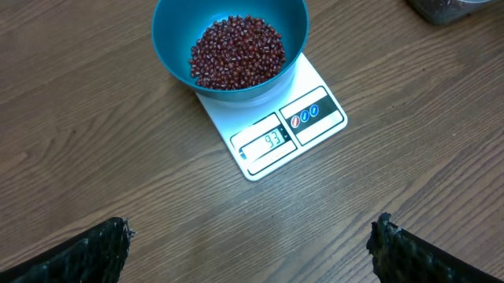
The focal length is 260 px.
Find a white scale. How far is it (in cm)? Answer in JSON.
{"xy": [272, 126], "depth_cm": 32.5}
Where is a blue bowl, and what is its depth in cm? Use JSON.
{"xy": [184, 16], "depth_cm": 31.2}
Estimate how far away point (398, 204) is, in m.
0.315
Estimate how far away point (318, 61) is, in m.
0.369
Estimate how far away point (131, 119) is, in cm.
35.5
